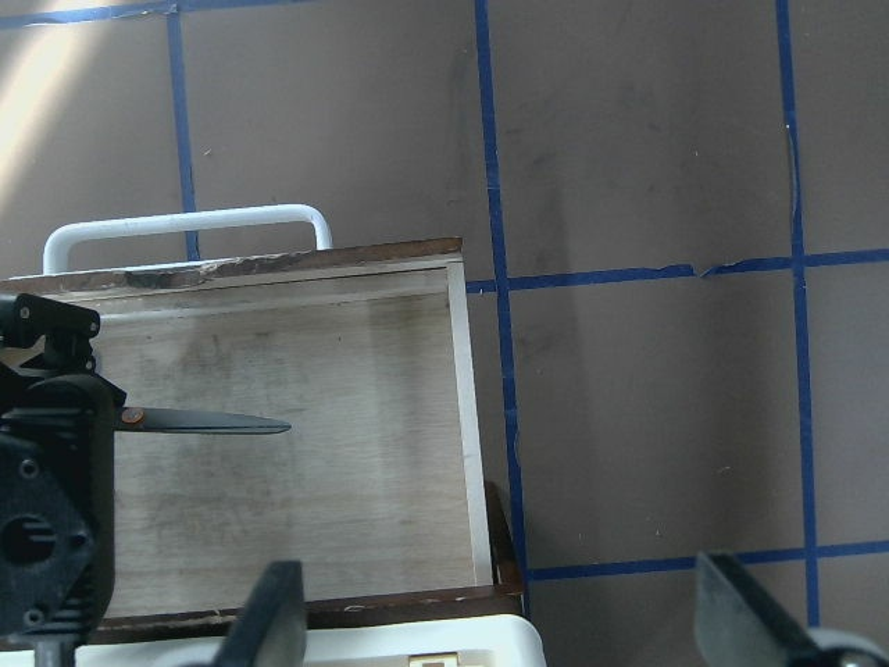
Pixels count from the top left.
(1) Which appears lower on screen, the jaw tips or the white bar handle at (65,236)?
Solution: the jaw tips
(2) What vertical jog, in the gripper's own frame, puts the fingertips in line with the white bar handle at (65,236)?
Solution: 9.2 centimeters up
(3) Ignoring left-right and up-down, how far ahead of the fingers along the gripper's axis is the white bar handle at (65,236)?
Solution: approximately 21.5 centimeters
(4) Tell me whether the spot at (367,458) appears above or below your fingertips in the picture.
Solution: above
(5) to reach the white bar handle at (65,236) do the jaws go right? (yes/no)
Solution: no
